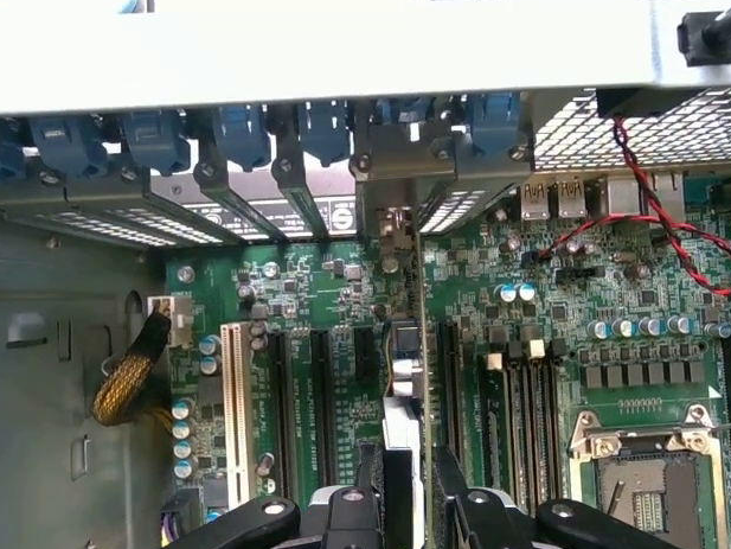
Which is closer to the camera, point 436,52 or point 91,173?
point 436,52

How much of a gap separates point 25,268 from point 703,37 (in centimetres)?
18.1

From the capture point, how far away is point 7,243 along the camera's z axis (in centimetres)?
13.7

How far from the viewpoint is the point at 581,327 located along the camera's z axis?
9.07 inches

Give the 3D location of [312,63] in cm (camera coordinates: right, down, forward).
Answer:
(-0.9, -3.7, 8.1)

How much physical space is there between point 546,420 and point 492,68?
0.627 ft

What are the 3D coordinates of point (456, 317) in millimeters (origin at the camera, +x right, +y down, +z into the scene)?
(45, 21, 230)

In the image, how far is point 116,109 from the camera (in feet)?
0.267

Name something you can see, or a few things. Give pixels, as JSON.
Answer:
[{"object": "red-black cable", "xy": [668, 222]}, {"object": "yellow braided cable", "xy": [126, 384]}, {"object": "gpu", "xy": [401, 348]}]

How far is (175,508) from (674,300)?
259 millimetres

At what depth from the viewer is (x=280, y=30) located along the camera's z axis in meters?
0.081

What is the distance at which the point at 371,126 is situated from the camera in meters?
0.120

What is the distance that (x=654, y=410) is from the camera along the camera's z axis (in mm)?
228

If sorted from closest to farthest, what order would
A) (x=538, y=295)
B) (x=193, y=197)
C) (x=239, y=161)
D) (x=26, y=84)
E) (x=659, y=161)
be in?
(x=26, y=84), (x=239, y=161), (x=193, y=197), (x=659, y=161), (x=538, y=295)

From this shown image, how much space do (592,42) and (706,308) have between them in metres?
0.207

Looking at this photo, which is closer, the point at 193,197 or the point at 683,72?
the point at 683,72

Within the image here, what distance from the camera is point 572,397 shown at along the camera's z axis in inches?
8.97

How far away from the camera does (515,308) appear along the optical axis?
0.230 metres
